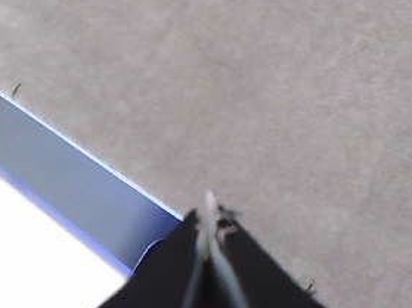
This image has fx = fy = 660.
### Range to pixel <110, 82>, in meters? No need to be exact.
0.39 m

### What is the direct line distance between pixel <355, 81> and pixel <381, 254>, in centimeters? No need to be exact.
9 cm

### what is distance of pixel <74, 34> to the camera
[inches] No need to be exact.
16 in

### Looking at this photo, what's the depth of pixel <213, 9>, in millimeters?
378 mm

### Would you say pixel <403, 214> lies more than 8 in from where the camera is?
yes

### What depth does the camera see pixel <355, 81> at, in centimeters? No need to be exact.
34 cm

